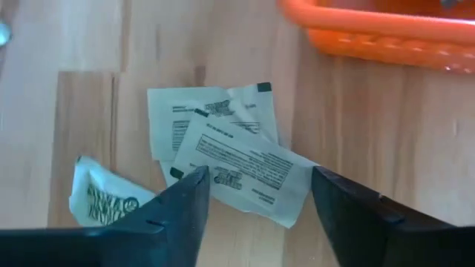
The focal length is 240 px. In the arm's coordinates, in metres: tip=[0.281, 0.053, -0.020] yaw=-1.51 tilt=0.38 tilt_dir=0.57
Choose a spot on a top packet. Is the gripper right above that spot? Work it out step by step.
Top packet: at (249, 174)
Spot straight below the gripper: (264, 175)
Gap right in the image ≈ -0.006 m
Gap up in the image ≈ 0.001 m
Image right, in the arm's axes = (cos(yaw), sin(yaw)) = (cos(-1.51), sin(-1.51)) = (0.061, -0.998)
Image up, in the arm's axes = (-sin(yaw), cos(yaw)) = (0.998, 0.061)
Move = gap right · image right + gap up · image up = -0.006 · (0.061, -0.998) + 0.001 · (0.998, 0.061) = (0.001, 0.006) m
Goal = tip + move = (0.281, 0.053) + (0.001, 0.006) = (0.282, 0.059) m
Length of the move = √(0.001² + 0.006²) = 0.006 m
Lined up (within 0.02 m)? 0.006 < 0.02, so yes
